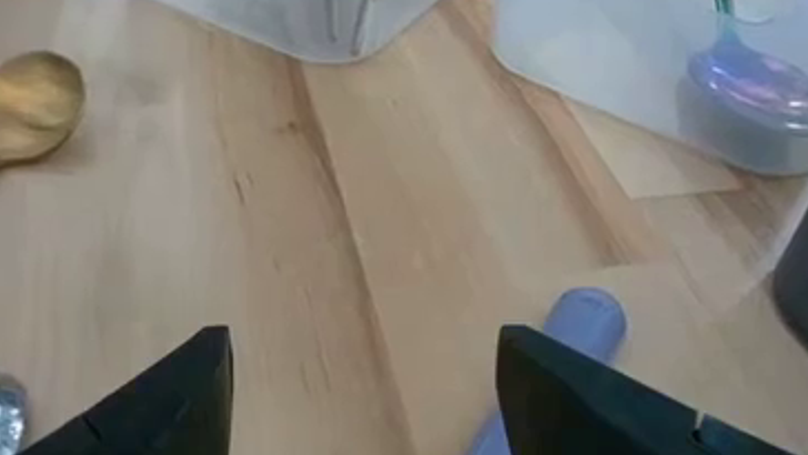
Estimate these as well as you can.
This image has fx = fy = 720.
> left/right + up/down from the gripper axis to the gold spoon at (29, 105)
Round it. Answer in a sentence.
I'd say 10 centimetres left and 1 centimetre up.
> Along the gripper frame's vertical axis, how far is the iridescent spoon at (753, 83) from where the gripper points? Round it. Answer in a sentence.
Shift 2 centimetres up.
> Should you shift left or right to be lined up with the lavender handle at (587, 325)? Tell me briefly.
From what I can see, right.
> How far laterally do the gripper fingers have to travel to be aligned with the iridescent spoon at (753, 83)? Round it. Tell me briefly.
Maybe 13 centimetres right.
